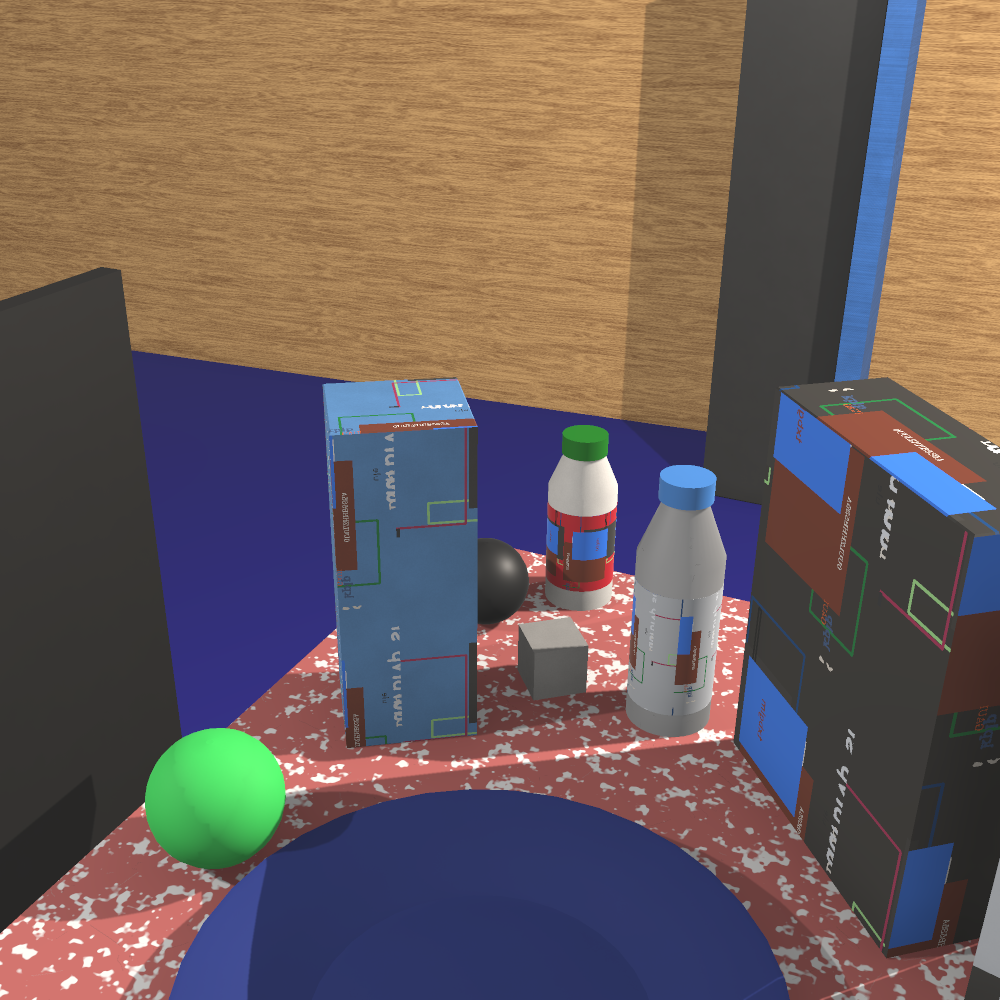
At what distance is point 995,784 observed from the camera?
505mm

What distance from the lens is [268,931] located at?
1.738ft

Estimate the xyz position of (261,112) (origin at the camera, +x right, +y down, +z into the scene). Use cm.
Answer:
(-62.9, -102.1, 313.9)

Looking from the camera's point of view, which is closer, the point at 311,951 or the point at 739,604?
the point at 311,951

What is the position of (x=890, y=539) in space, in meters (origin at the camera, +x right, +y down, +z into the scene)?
(0.163, 0.017, 0.498)

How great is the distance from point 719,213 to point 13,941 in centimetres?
257.4

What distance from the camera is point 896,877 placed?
52.1cm

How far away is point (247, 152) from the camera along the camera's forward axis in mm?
3201

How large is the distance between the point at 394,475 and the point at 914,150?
2383 mm

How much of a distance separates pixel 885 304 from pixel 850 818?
2438 millimetres

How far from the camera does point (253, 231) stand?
329.5 centimetres

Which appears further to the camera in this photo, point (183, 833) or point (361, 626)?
point (361, 626)

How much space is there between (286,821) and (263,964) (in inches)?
4.16

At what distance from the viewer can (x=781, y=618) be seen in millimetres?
603

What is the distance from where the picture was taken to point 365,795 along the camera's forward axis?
2.081 ft

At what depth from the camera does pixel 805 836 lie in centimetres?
60.2

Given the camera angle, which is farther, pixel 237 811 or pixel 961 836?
pixel 237 811
